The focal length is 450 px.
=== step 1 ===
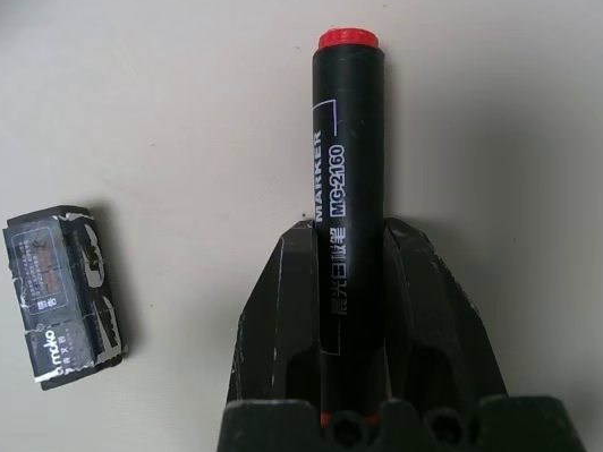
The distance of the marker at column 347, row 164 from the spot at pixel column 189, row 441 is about 8.2 centimetres.
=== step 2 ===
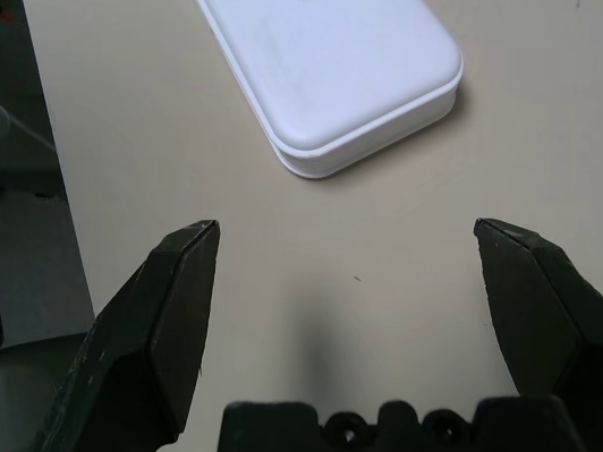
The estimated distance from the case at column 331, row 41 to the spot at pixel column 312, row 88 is 2.3 centimetres.
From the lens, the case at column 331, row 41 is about 17.9 centimetres away.
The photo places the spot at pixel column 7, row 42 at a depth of 99.7 centimetres.
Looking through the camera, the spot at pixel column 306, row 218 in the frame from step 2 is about 18.9 centimetres away.
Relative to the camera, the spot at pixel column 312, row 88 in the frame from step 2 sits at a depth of 17.4 centimetres.
